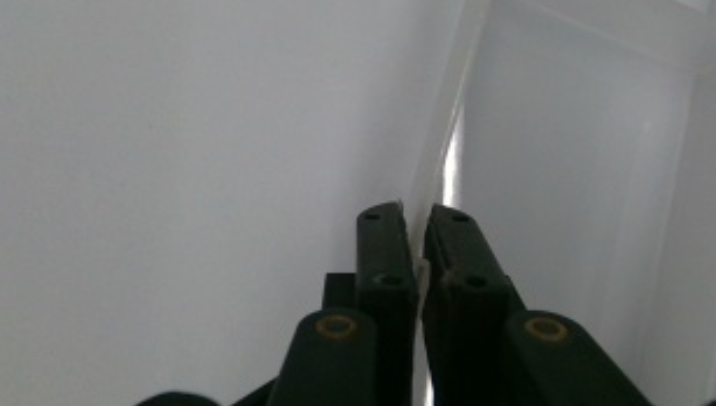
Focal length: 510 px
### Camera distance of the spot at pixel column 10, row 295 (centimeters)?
~11.7 centimeters

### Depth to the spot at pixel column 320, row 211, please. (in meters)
~0.125 meters

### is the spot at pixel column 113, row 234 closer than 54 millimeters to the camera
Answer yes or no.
no

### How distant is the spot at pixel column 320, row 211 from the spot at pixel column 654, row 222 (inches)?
~3.4 inches

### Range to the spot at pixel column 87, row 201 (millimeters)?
~121 millimeters

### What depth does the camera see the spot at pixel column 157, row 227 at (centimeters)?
~12.2 centimeters

